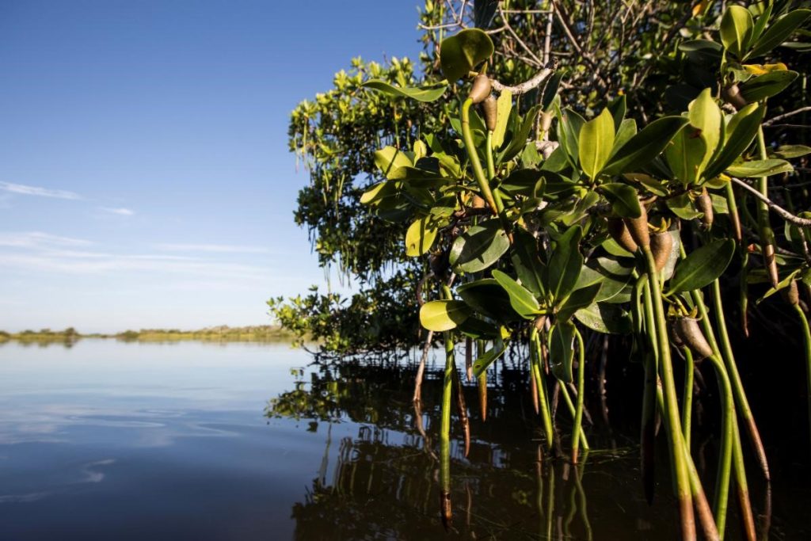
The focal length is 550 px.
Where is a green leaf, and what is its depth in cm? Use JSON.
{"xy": [409, 91], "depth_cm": 44.8}
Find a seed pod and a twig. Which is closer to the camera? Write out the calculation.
Seed pod: pixel (639, 229), depth ≈ 39.3 cm
Twig: pixel (526, 83), depth ≈ 60.5 cm
Comparison: 39.3 < 60.5
Closer: seed pod
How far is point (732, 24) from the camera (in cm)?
59.1
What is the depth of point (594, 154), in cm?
42.3
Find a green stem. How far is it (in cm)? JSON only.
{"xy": [737, 380], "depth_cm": 51.3}
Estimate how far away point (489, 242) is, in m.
0.485
